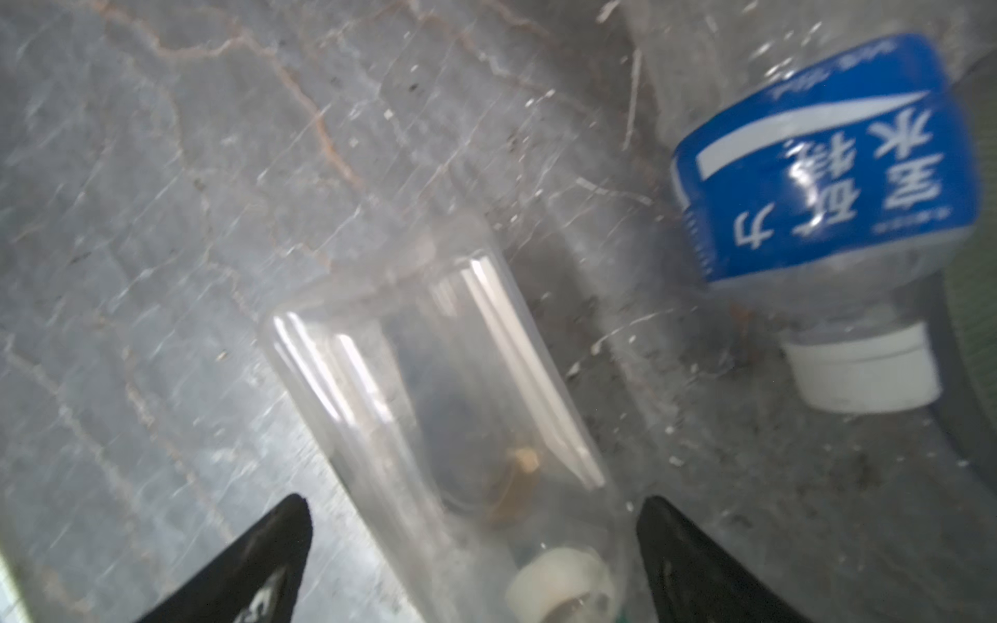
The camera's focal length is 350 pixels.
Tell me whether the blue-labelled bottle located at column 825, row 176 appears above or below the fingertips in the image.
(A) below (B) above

B

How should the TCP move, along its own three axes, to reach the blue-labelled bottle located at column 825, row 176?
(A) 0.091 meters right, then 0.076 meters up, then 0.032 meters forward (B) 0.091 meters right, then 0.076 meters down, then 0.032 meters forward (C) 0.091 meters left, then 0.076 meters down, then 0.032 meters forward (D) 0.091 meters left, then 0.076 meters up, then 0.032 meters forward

A

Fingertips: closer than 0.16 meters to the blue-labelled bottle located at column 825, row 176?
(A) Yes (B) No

A

